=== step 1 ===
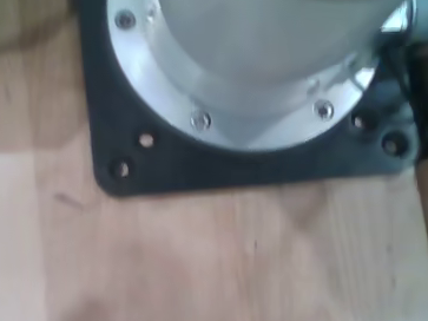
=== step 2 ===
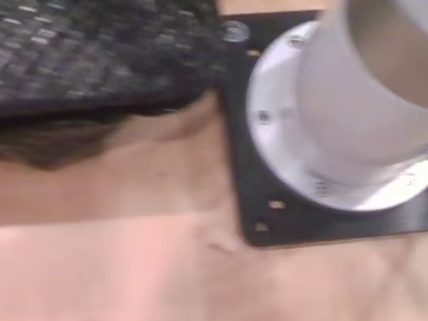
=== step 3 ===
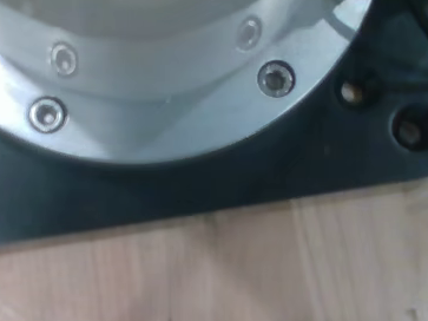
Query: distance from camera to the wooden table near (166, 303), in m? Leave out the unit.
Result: 0.174
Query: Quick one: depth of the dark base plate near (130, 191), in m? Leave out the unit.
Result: 0.173
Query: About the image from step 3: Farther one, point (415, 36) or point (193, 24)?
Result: point (415, 36)
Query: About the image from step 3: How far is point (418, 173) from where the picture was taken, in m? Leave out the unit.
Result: 0.182
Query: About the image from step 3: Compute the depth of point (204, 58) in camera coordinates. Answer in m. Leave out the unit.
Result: 0.159
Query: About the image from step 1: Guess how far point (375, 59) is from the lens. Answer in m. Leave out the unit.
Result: 0.324
